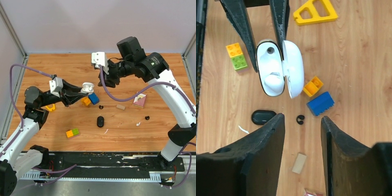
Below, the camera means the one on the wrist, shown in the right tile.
The approach-axis offset between the TCP and the charging case located at (269,65) is 4cm.
The lateral move that lines the hand up with the charging case located at (269,65) is 3cm to the left.
